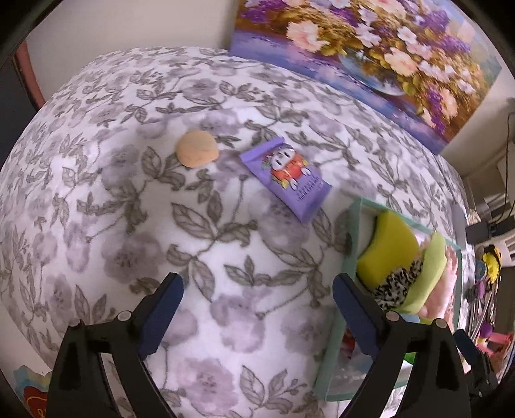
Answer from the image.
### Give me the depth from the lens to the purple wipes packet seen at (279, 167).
20.3 cm

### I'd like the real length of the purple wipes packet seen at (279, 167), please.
9.8 cm

